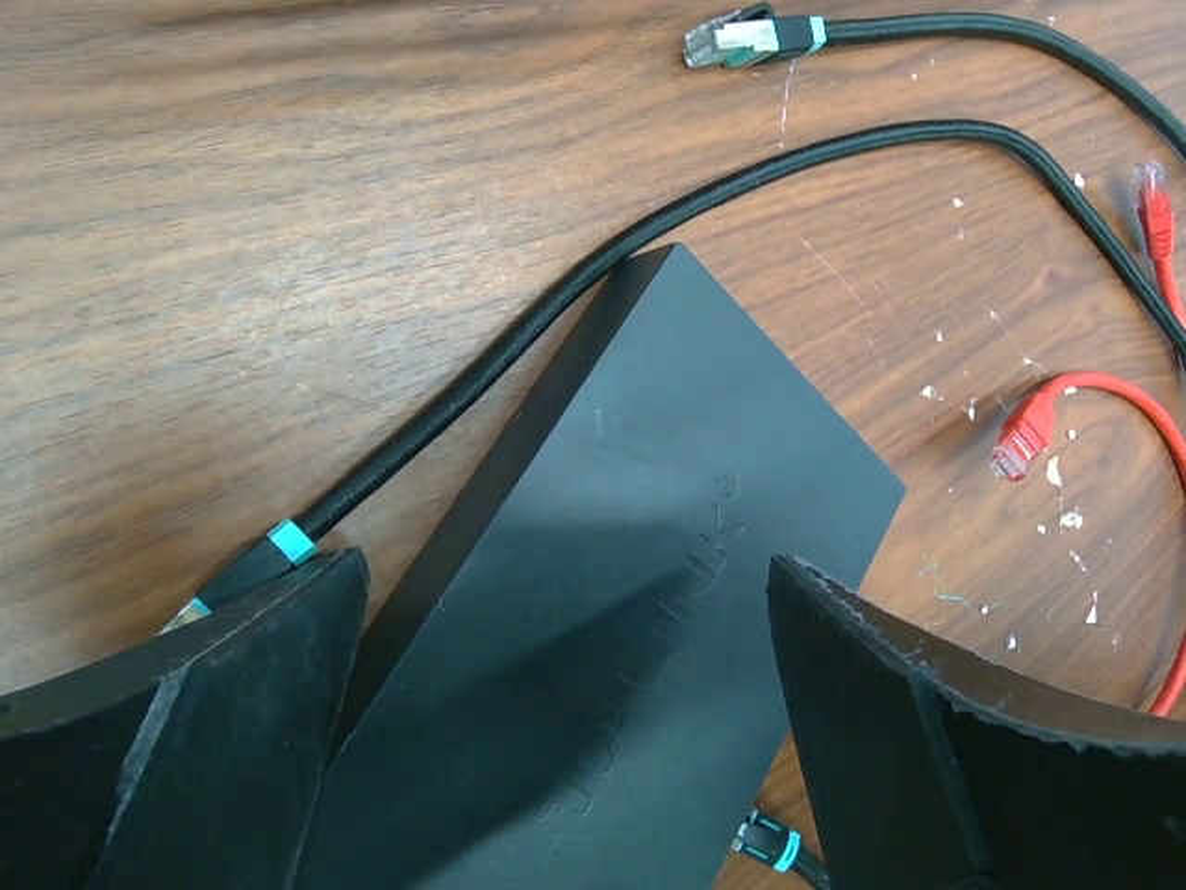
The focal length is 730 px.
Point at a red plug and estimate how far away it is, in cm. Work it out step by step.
Position in the image: (1027, 434)
Opposite edges: (1004, 422), (1045, 451)
Span in pixels = √((1045 - 1004)² + (451 - 422)²) = 50 px
Physical span ≈ 1.6 cm
Depth = focal length × physical span / span in pixels = 730 × 1.6 / 50 = 23.4 cm
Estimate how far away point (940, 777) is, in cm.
7.4
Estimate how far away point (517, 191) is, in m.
0.17
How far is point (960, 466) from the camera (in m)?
0.25
